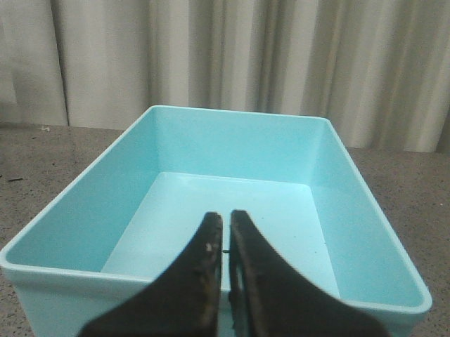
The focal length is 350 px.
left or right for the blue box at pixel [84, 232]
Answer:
Left for the blue box at pixel [84, 232].
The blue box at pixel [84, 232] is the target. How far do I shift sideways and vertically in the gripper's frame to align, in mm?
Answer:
The gripper should go 112 millimetres left and 86 millimetres down.
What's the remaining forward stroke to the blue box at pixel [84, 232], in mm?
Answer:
147 millimetres more.
